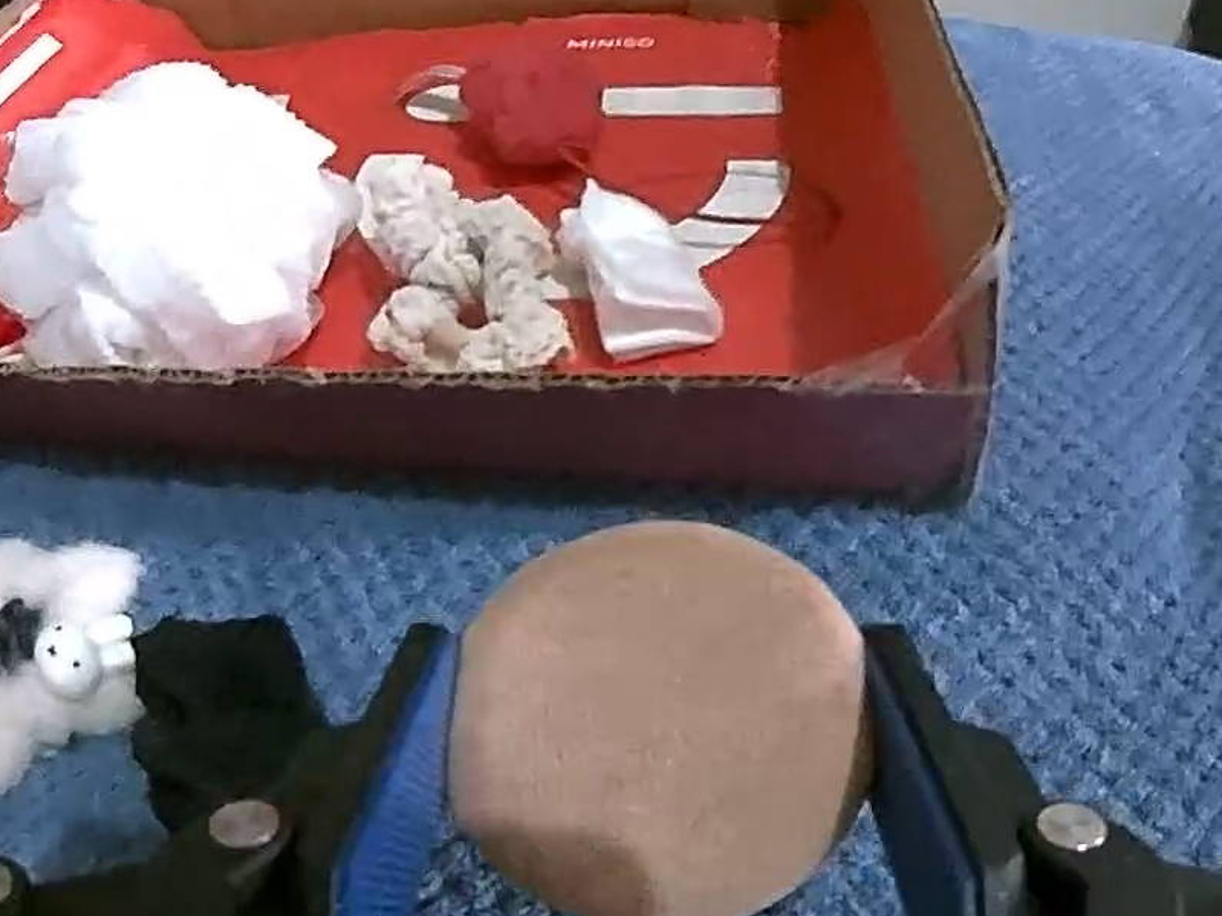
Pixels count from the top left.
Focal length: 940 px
[request] Viewed from the camera, which direction does the white fluffy toy move if it trades places with the cream scrunchie: left or right?
[reply] right
[request] After a left-right flip of the picture, where would the white fluffy toy sit relative to the red yarn ball: right or left?
[reply] right
